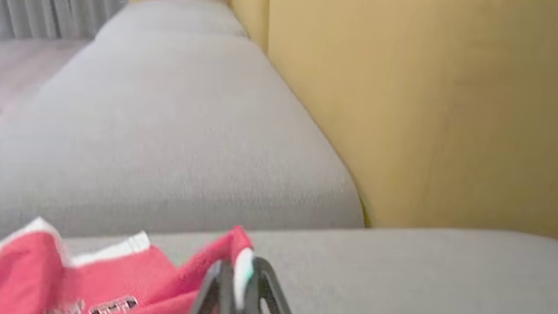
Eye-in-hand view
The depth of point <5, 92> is 2.042 metres.
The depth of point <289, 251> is 0.366 metres.
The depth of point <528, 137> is 0.502 metres.
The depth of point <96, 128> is 0.628 metres.
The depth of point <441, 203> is 0.533 metres.
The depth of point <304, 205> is 0.552 metres.
